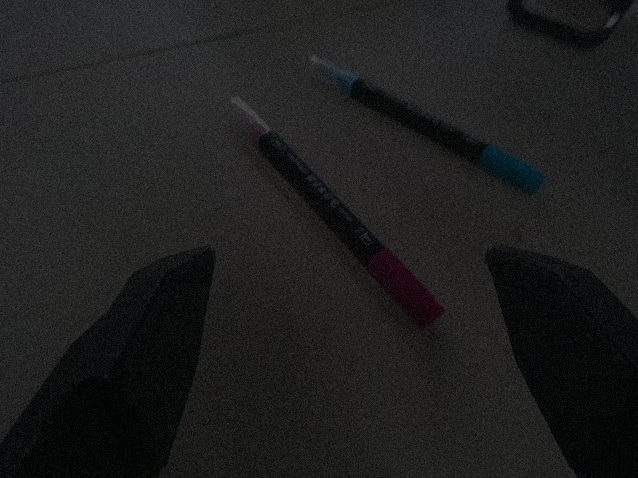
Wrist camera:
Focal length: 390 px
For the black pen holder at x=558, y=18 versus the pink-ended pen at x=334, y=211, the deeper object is the black pen holder.
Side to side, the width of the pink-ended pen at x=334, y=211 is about 1.0 centimeters.
